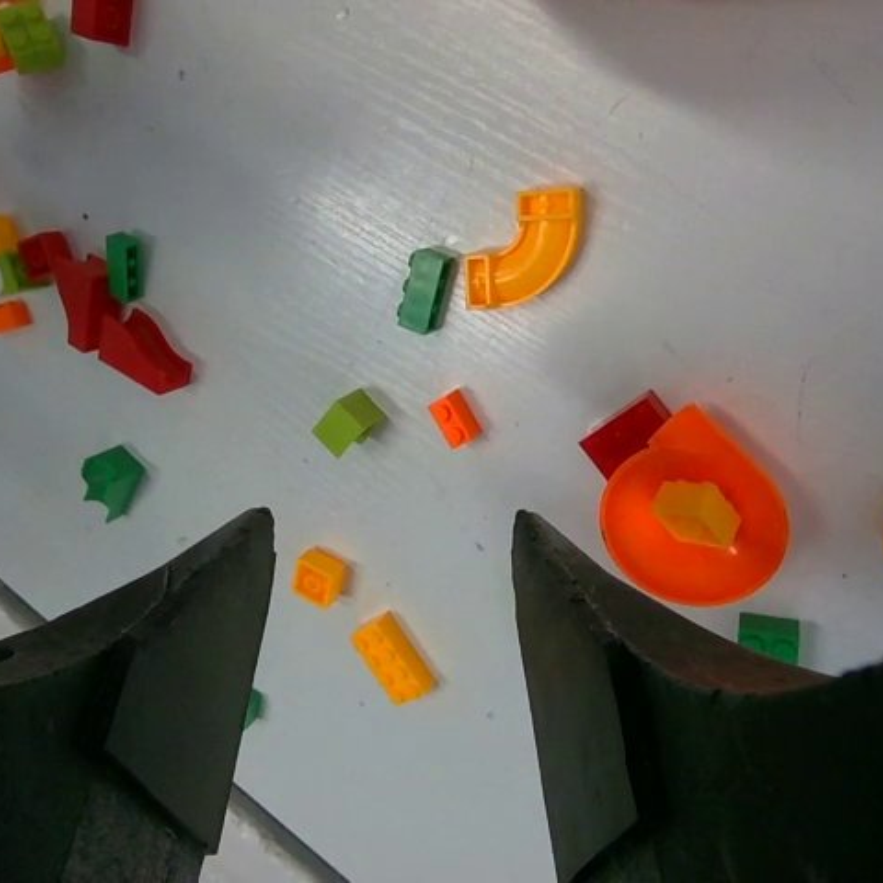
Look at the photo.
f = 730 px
- In this view, are the fingertips located to the left of the small orange brick at (451, 412)? Return a boolean.
- True
- The curved yellow lego at (508, 276) right or left of gripper?
- Right
- Judging by the image, which way, down or up, should the small orange brick at (451, 412) go to reach the curved yellow lego at (508, 276)?
- Up
